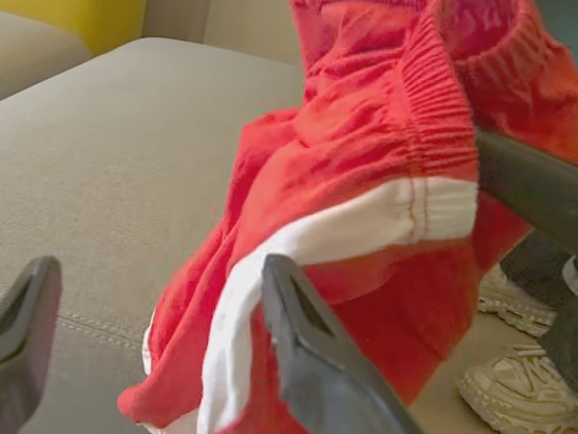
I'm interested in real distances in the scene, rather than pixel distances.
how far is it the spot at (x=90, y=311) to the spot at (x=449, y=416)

Somewhere around 71.0 centimeters.

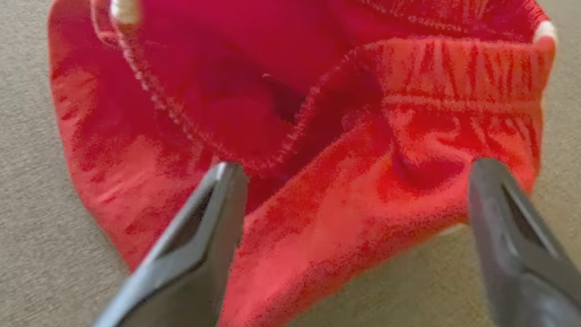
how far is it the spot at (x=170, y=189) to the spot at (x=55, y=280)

Somewhere around 4.2 centimeters.

